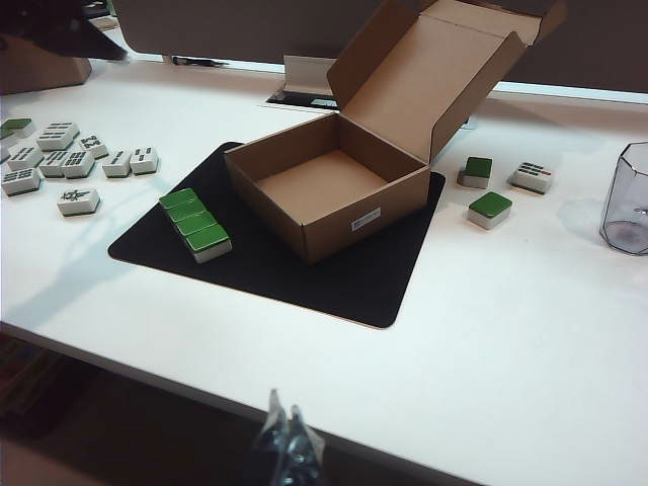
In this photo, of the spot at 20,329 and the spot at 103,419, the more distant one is the spot at 103,419.
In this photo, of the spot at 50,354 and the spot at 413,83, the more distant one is the spot at 50,354.
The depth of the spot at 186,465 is 110.8 cm.
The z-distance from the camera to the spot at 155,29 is 101.3 cm.
